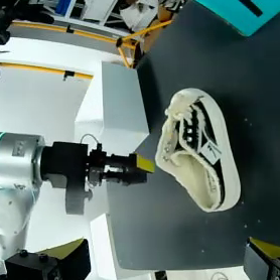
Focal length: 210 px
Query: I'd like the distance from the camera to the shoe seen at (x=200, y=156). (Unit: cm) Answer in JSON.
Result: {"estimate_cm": 33.6}
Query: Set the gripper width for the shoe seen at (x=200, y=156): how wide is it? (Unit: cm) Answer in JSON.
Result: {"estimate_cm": 14.0}
